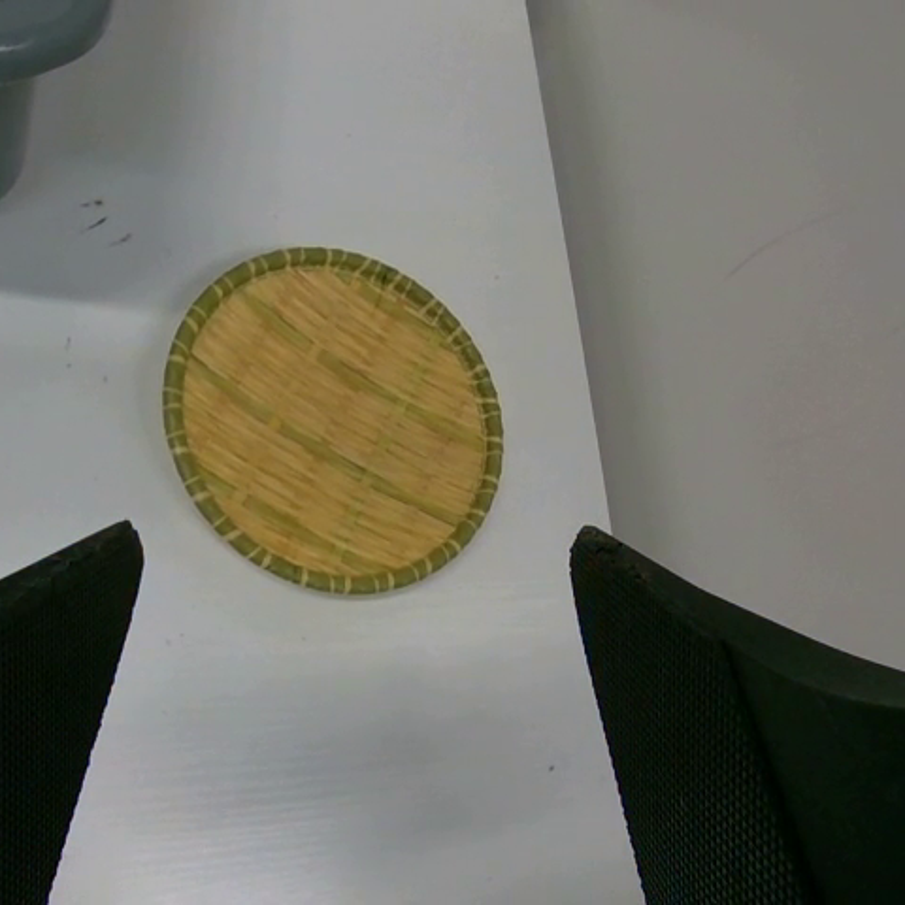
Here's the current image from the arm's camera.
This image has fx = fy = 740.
Input: Would a 70 mm advance of the TCP along its approach vector fall short of the woven disc?
Output: Yes
Input: Give me the side offset to the woven disc, measured from the fingertips. (in mm) Use a full sentence.
Output: The lateral move that lines the hand up with the woven disc is 19 mm to the left.
